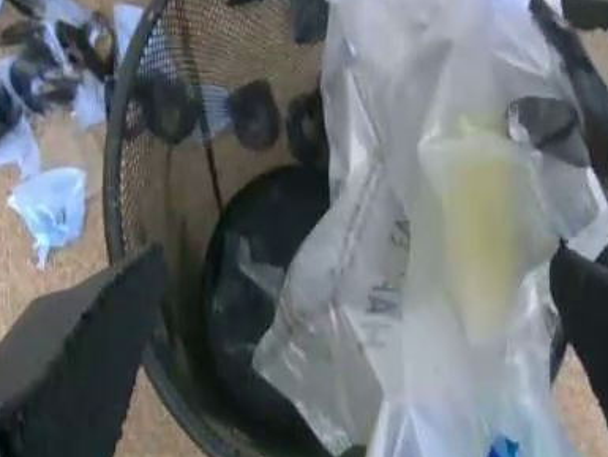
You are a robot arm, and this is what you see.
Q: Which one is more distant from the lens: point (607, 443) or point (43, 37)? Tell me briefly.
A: Of point (607, 443) and point (43, 37), the one with the larger depth is point (607, 443).
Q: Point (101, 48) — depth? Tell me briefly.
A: The distance from the camera to point (101, 48) is 50 centimetres.
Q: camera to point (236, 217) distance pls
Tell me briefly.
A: Measured from the camera, point (236, 217) is 52 centimetres away.
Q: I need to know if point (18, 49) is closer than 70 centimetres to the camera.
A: yes
